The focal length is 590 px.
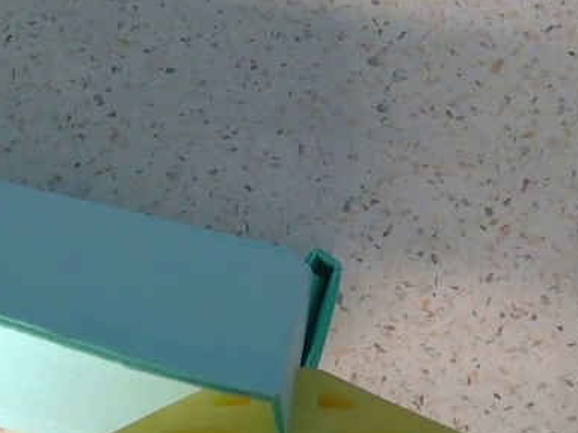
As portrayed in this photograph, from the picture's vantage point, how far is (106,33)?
216 millimetres

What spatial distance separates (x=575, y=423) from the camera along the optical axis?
0.194 m

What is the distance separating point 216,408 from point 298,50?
0.520 ft

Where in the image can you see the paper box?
[49,266]

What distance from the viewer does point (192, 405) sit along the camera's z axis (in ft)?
0.261

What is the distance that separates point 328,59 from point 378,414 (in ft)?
0.515

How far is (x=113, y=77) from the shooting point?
214 millimetres

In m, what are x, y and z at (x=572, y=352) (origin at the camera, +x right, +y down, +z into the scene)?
(0.092, 0.044, 0.196)

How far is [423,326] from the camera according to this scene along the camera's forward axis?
0.200 meters

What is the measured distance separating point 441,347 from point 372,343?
0.075 ft

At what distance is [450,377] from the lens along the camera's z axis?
19.7cm

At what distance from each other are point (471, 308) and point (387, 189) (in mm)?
48

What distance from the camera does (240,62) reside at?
212 mm

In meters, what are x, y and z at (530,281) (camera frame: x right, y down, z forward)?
(0.080, 0.021, 0.199)

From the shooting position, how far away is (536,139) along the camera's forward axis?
0.204 meters
